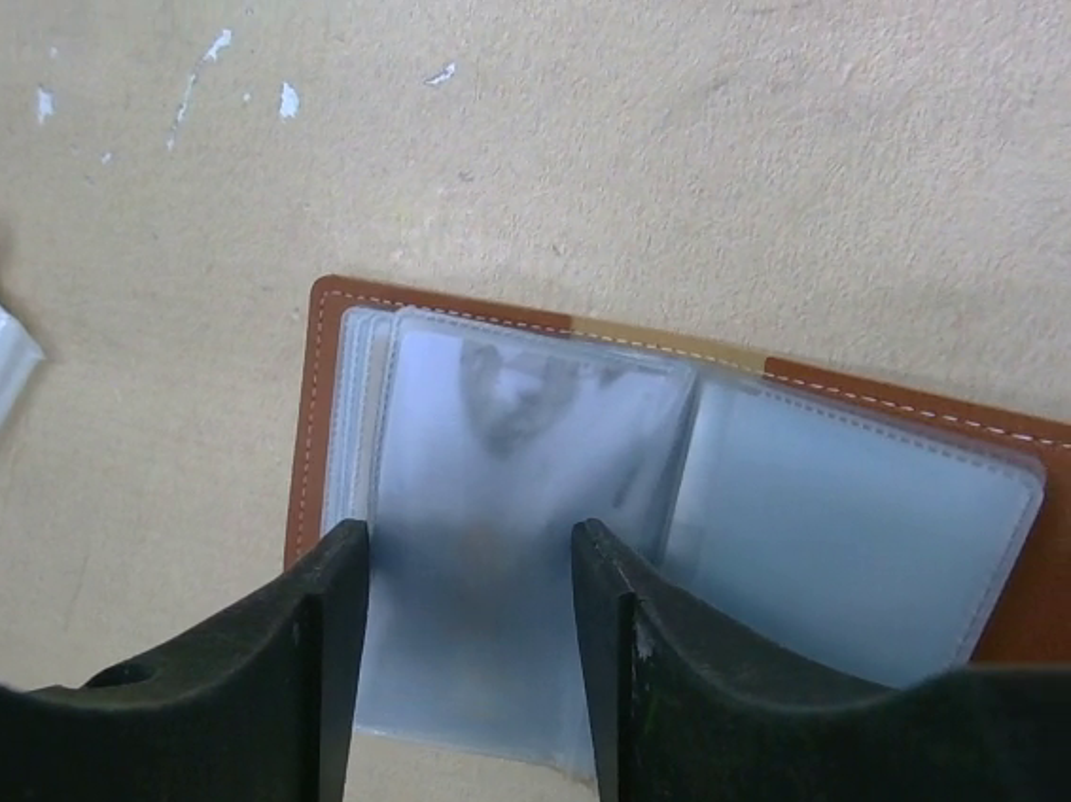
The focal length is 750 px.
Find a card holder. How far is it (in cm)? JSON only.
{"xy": [858, 534], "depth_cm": 13.7}
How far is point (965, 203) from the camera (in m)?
0.13
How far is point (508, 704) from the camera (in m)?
0.17
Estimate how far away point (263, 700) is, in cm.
7.5
